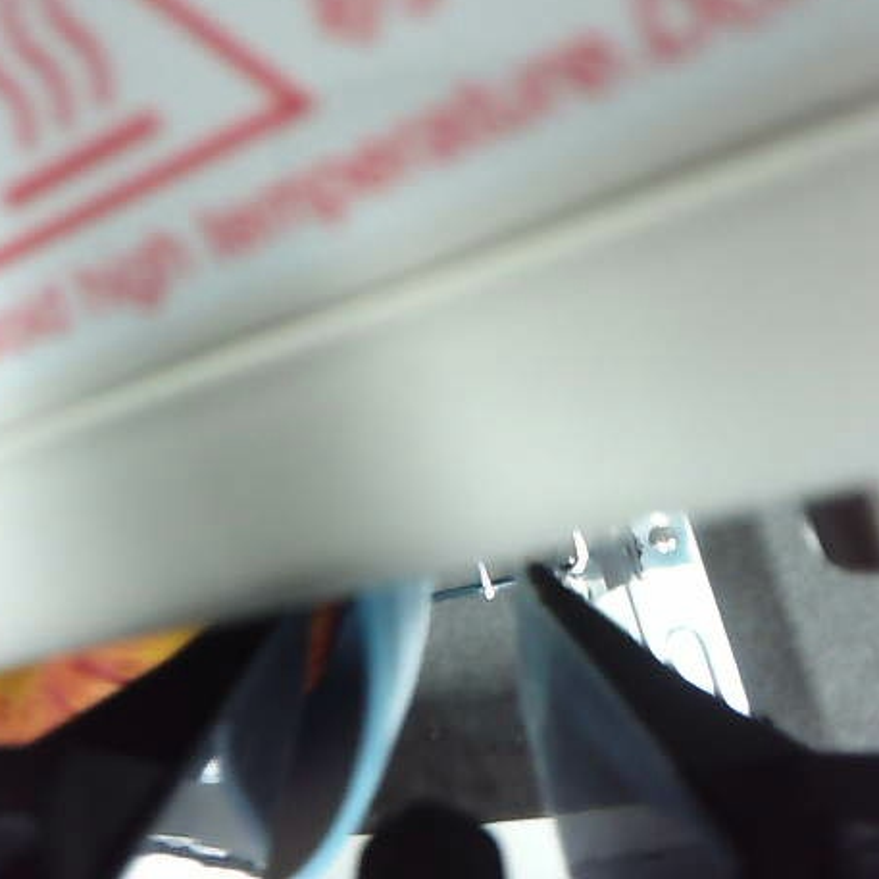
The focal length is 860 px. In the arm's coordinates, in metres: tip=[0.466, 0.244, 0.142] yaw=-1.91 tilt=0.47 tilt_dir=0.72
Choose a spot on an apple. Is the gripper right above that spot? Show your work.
Apple: at (39, 697)
Spot straight below the gripper: (418, 582)
Gap right in the picture ~ -0.049 m
Gap up in the picture ~ -0.016 m
Picture right, in the arm's axes = (cos(yaw), sin(yaw)) = (cos(-1.91), sin(-1.91)) = (-0.333, -0.943)
Picture up, in the arm's axes = (-sin(yaw), cos(yaw)) = (0.943, -0.333)
Move = gap right * picture right + gap up * picture up = -0.049 * (-0.333, -0.943) + (-0.016) * (0.943, -0.333) = (0.001, 0.052) m
Target = tip + move = (0.466, 0.244) + (0.001, 0.052) = (0.467, 0.296) m
Length of the move = sqrt(0.001**2 + 0.052**2) = 0.052 m
Lined up (within 0.02 m)? 0.052 >= 0.02, so no
